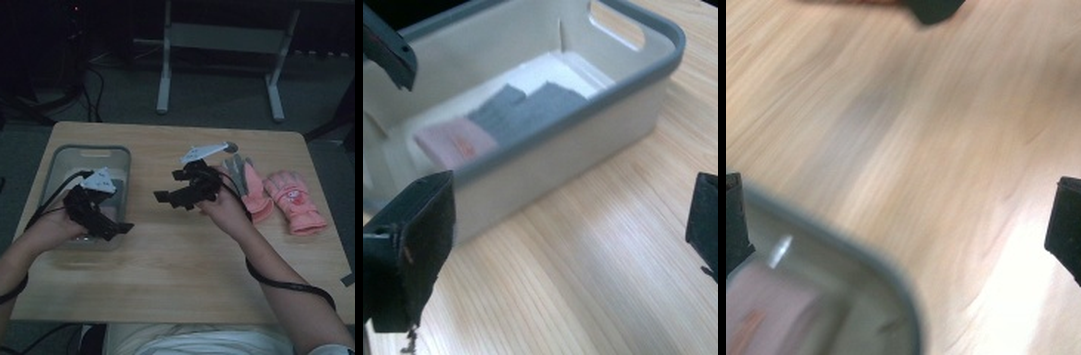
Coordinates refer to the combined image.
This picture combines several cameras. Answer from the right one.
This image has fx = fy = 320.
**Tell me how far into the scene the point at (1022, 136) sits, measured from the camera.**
It's roughly 288 millimeters from the lens.

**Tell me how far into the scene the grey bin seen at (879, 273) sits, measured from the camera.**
It's roughly 222 millimeters from the lens.

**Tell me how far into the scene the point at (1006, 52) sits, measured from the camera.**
It's roughly 336 millimeters from the lens.

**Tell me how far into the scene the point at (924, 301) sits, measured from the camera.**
It's roughly 217 millimeters from the lens.

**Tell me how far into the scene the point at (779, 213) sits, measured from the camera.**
It's roughly 234 millimeters from the lens.

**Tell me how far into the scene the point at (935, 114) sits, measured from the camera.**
It's roughly 291 millimeters from the lens.

